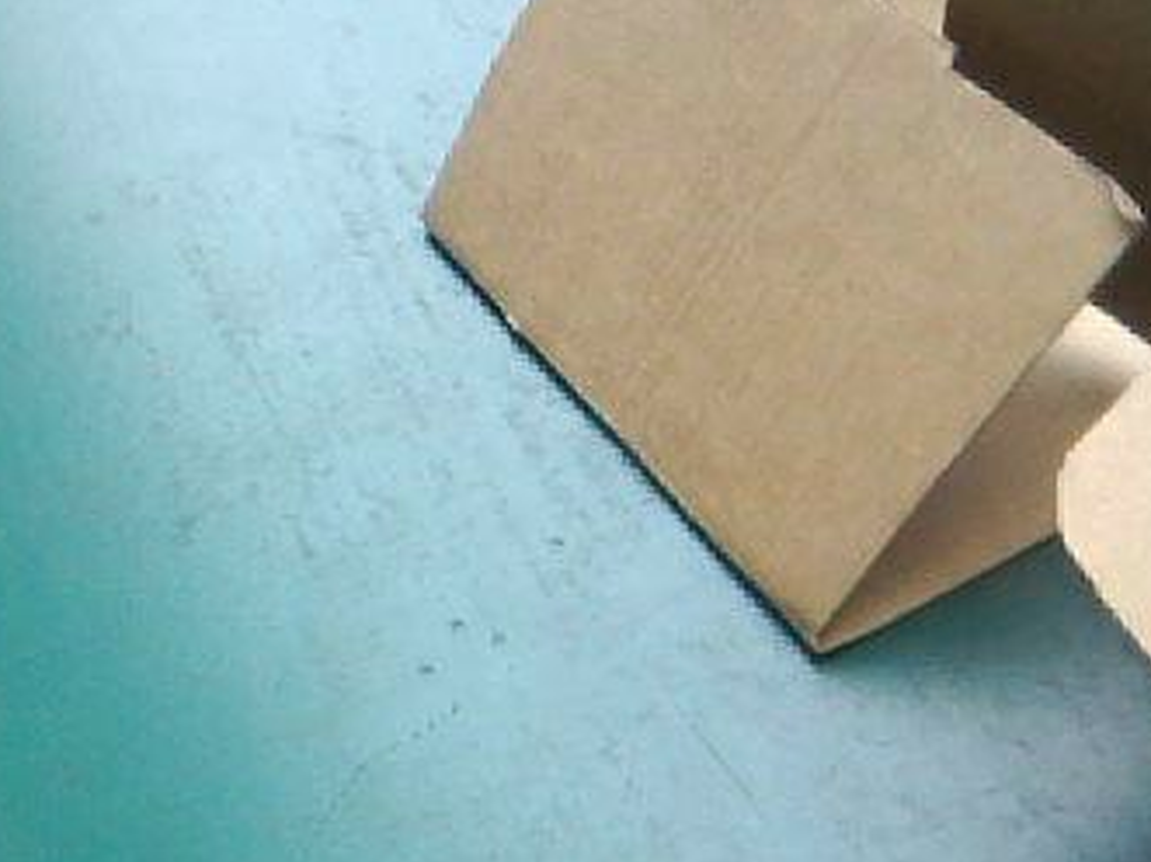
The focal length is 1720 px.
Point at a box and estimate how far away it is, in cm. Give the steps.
Pixel: (784, 245)
Endpoints: (608, 422), (969, 86)
Size in pixels = √((969 − 608)² + (422 − 86)²) = 493 px
Physical size ≈ 10.7 cm
Distance from the camera = focal length × physical size / size in pixels = 1720 × 10.7 / 493 = 37.3 cm
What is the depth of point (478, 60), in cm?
50.1
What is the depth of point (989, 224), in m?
0.31
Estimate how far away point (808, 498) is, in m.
0.34
